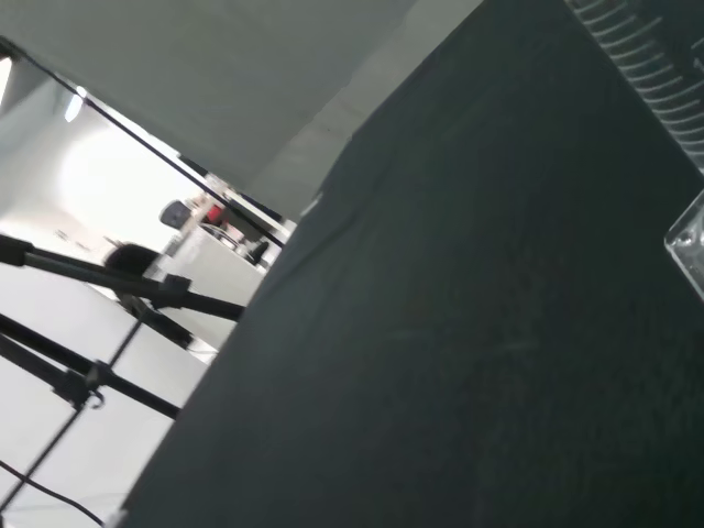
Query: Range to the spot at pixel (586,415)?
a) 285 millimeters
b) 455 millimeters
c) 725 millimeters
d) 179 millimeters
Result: d)
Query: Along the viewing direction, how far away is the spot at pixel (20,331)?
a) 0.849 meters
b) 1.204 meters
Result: a)
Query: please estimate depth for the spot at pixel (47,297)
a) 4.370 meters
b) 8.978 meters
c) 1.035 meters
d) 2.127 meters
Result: d)
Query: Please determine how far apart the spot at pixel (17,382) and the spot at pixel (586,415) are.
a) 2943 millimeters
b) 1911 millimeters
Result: b)
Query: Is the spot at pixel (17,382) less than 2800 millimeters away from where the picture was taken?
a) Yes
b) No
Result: a)
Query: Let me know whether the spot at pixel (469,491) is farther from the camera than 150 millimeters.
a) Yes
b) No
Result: a)
